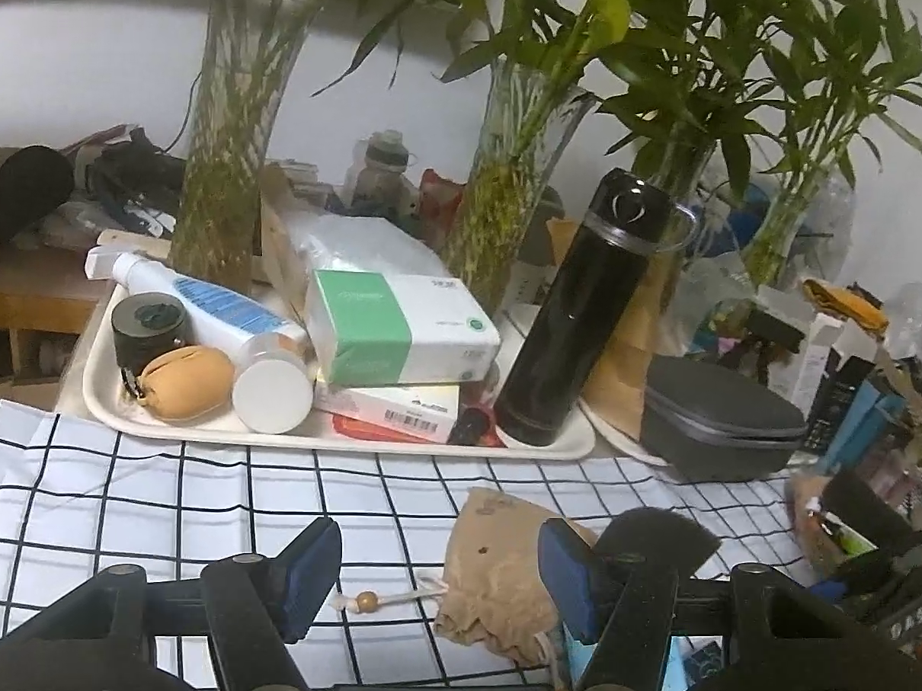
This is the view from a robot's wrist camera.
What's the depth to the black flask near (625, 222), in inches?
14.9 in.
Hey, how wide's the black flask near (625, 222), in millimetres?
59 mm.
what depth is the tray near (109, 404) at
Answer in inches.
13.1 in.
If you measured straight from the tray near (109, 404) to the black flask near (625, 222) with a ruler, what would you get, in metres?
0.382 m.
